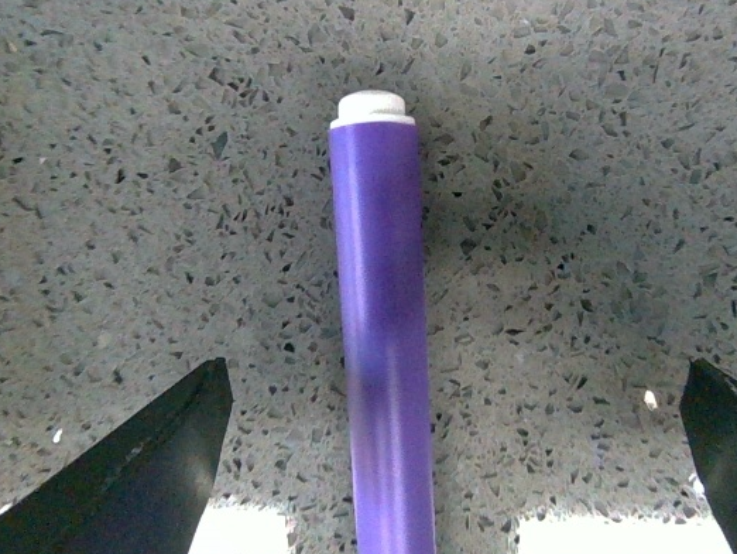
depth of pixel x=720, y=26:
101 mm.
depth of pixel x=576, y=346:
110 mm.
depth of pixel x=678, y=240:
106 mm.
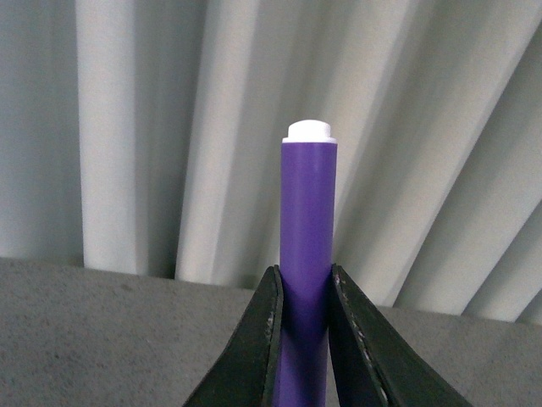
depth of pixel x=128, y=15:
296 mm.
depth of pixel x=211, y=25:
337 mm.
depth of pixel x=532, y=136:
407 mm.
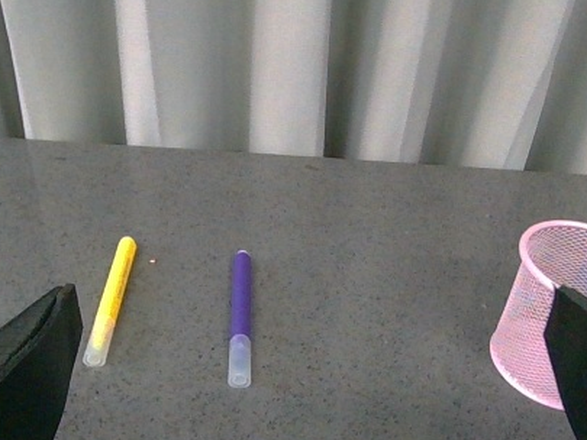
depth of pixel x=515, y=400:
408 mm.
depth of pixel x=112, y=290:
445 mm.
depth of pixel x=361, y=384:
407 mm.
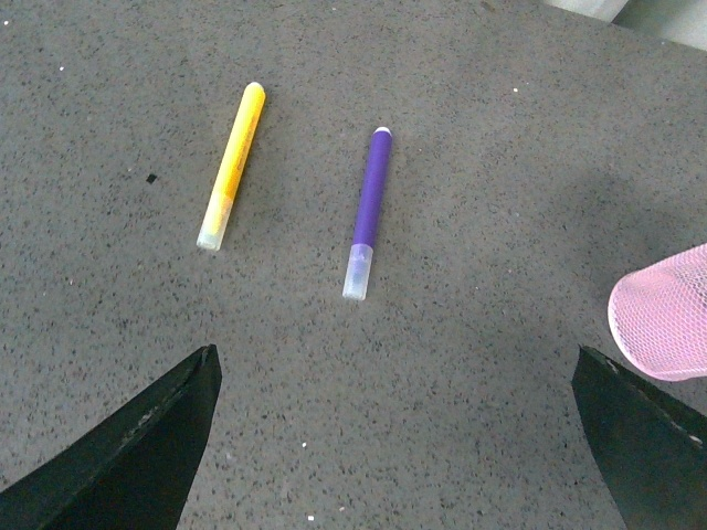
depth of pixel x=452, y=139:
348 mm.
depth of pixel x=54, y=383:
253 mm.
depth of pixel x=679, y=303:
251 mm.
